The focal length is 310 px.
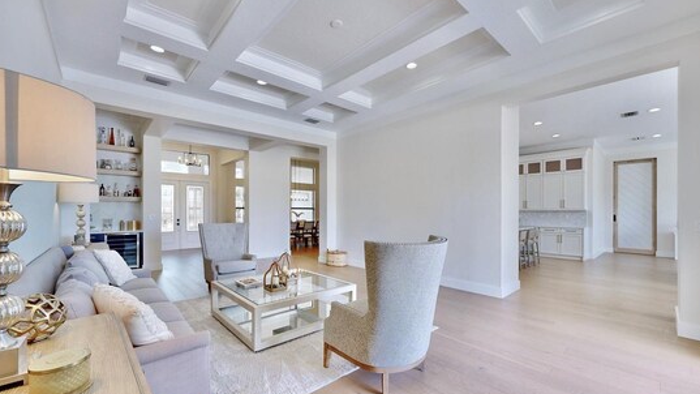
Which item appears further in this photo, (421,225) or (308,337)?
(421,225)

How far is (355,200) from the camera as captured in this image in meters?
6.40

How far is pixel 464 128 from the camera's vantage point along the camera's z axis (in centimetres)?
463

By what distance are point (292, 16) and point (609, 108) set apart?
5.35 meters

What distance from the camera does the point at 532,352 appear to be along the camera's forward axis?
257 centimetres

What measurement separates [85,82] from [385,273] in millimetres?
4319

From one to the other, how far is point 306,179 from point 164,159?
4429 mm

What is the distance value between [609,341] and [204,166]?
952 cm

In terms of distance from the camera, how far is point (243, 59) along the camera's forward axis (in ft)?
12.0

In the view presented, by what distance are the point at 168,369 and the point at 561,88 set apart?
4.56 meters

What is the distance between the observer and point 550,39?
3.25 meters

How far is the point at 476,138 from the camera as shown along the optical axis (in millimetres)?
4488

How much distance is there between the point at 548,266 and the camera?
6.36m

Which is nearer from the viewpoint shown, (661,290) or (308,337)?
(308,337)

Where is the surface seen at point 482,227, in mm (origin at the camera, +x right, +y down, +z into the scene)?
(1864, 443, 4371)

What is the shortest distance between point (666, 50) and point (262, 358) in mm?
4604

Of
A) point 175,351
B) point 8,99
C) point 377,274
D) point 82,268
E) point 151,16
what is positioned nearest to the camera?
point 8,99

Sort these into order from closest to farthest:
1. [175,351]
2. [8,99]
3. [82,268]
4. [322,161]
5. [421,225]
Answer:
[8,99], [175,351], [82,268], [421,225], [322,161]

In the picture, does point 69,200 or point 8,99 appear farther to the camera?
point 69,200

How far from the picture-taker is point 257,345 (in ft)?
8.10

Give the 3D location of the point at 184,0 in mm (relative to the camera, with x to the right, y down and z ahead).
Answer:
(-1454, -1710, 2760)

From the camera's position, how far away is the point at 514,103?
4.19 meters

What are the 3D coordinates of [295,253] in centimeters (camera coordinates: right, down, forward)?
(-148, 155, 822)
